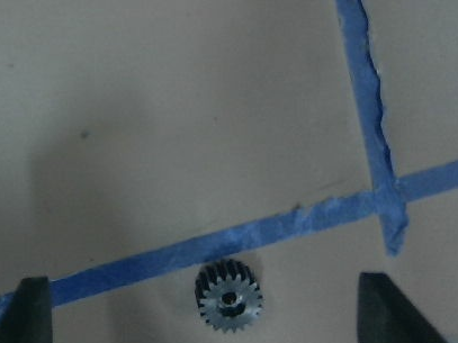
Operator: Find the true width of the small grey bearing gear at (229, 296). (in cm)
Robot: Roughly 2.1cm.
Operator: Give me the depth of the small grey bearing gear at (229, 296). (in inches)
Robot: 7.0in from the camera.
